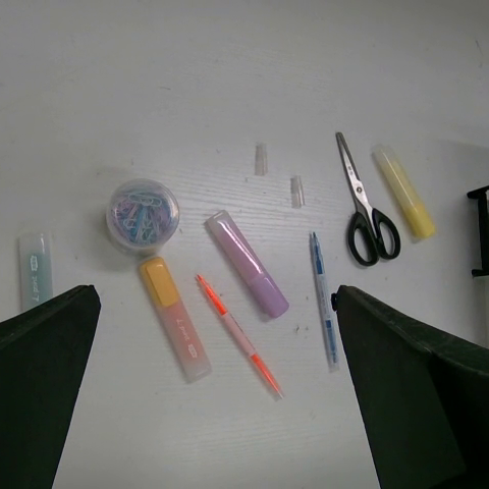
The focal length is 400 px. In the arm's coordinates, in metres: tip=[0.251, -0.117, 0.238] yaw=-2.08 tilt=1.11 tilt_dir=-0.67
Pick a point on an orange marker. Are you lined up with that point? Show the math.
Orange marker: pixel (173, 318)
Where the gripper would land if it went straight down: (150, 315)
Offset right in the image ~ 0.020 m
Offset up in the image ~ -0.003 m
Image right, in the arm's axes = (cos(yaw), sin(yaw)) = (cos(-2.08), sin(-2.08)) = (-0.487, -0.873)
Image up, in the arm's axes = (-sin(yaw), cos(yaw)) = (0.873, -0.487)
Move = offset right * image right + offset up * image up = 0.020 * (-0.487, -0.873) + (-0.003) * (0.873, -0.487) = (-0.012, -0.016) m
Goal = tip + move = (0.251, -0.117) + (-0.012, -0.016) = (0.239, -0.133) m
Distance to move = sqrt((-0.012)**2 + (-0.016)**2) = 0.02000 m
Lined up (within 0.02 m)? 0.02000 >= 0.02, so no
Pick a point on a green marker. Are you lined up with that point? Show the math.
Green marker: pixel (32, 270)
Where the gripper would land if it went straight down: (150, 315)
Offset right in the image ~ -0.100 m
Offset up in the image ~ 0.036 m
Image right, in the arm's axes = (cos(yaw), sin(yaw)) = (cos(-2.08), sin(-2.08)) = (-0.487, -0.873)
Image up, in the arm's axes = (-sin(yaw), cos(yaw)) = (0.873, -0.487)
Move = offset right * image right + offset up * image up = -0.100 * (-0.487, -0.873) + 0.036 * (0.873, -0.487) = (0.080, 0.070) m
Goal = tip + move = (0.251, -0.117) + (0.080, 0.070) = (0.331, -0.047) m
Distance to move = sqrt(0.080**2 + 0.070**2) = 0.106 m
Lined up (within 0.02 m)? 0.106 >= 0.02, so no
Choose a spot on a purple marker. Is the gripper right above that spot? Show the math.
Purple marker: pixel (246, 264)
Where the gripper would land if it went straight down: (150, 315)
Offset right in the image ~ 0.088 m
Offset up in the image ~ 0.049 m
Image right, in the arm's axes = (cos(yaw), sin(yaw)) = (cos(-2.08), sin(-2.08)) = (-0.487, -0.873)
Image up, in the arm's axes = (-sin(yaw), cos(yaw)) = (0.873, -0.487)
Move = offset right * image right + offset up * image up = 0.088 * (-0.487, -0.873) + 0.049 * (0.873, -0.487) = (0.000, -0.101) m
Goal = tip + move = (0.251, -0.117) + (0.000, -0.101) = (0.251, -0.218) m
Distance to move = sqrt(0.000**2 + (-0.101)**2) = 0.101 m
Lined up (within 0.02 m)? 0.101 >= 0.02, so no
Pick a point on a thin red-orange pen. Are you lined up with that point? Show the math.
Thin red-orange pen: pixel (240, 335)
Where the gripper would land if it went straight down: (150, 315)
Offset right in the image ~ 0.086 m
Offset up in the image ~ -0.018 m
Image right, in the arm's axes = (cos(yaw), sin(yaw)) = (cos(-2.08), sin(-2.08)) = (-0.487, -0.873)
Image up, in the arm's axes = (-sin(yaw), cos(yaw)) = (0.873, -0.487)
Move = offset right * image right + offset up * image up = 0.086 * (-0.487, -0.873) + (-0.018) * (0.873, -0.487) = (-0.058, -0.066) m
Goal = tip + move = (0.251, -0.117) + (-0.058, -0.066) = (0.193, -0.183) m
Distance to move = sqrt((-0.058)**2 + (-0.066)**2) = 0.088 m
Lined up (within 0.02 m)? 0.088 >= 0.02, so no
